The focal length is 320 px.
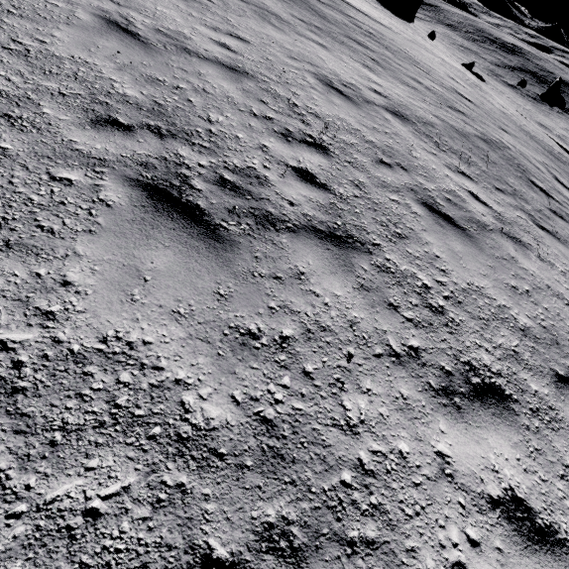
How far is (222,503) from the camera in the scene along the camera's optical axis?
175 cm

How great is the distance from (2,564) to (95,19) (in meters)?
6.69

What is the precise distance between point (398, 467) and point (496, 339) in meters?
2.24

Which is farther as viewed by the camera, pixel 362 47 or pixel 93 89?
pixel 362 47

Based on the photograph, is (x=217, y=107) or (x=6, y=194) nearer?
(x=6, y=194)

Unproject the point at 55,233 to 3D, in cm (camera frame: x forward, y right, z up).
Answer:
(252, -176, 39)

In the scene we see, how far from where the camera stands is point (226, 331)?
2452mm

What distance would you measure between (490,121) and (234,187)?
14045 mm

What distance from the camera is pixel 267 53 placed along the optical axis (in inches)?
284

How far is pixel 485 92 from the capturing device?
18993mm

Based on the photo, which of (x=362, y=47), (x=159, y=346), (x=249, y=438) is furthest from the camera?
(x=362, y=47)

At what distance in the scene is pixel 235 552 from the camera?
1624mm

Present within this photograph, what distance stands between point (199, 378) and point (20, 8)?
5.77 m

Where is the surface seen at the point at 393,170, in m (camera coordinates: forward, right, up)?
(5.53, 1.90, 1.96)

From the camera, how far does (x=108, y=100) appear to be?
388 cm

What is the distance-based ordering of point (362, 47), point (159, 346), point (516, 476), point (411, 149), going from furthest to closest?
point (362, 47) → point (411, 149) → point (516, 476) → point (159, 346)

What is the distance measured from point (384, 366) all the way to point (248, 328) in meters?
1.23

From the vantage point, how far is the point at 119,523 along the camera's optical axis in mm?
1571

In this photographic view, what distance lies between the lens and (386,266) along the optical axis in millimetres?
3686

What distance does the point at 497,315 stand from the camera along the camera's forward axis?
386cm

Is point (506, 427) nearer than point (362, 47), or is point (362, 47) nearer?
point (506, 427)

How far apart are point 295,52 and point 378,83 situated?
2624 mm

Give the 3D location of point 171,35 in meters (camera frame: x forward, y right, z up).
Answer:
(5.82, -1.96, 4.35)
